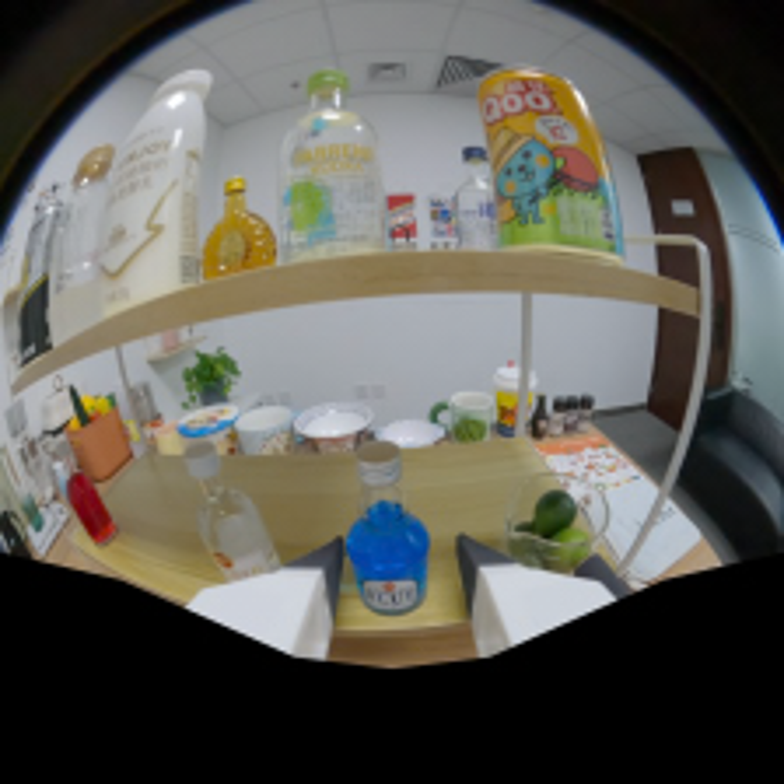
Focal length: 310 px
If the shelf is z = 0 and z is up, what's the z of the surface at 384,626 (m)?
0.000 meters.

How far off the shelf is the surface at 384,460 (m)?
0.097 meters.

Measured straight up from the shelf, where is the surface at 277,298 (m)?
0.162 meters.

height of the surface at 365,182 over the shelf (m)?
0.199 meters.

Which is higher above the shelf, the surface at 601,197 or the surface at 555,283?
The surface at 601,197.

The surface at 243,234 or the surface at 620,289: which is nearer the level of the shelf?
The surface at 620,289.

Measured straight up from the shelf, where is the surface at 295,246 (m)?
0.178 meters.

